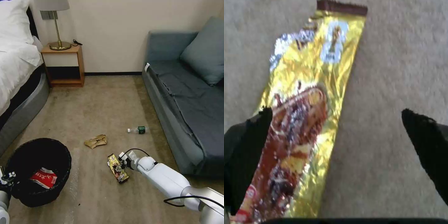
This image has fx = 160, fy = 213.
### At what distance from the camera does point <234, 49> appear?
The camera sees point <234, 49> at a depth of 14.6 cm.

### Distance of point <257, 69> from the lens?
Relative to the camera, point <257, 69> sits at a depth of 14.5 cm.

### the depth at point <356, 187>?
From the viewpoint of this photo, point <356, 187> is 13.4 cm away.

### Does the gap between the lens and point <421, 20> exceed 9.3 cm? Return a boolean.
true

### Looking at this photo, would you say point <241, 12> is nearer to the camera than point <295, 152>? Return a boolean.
false

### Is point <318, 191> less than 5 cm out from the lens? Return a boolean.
false

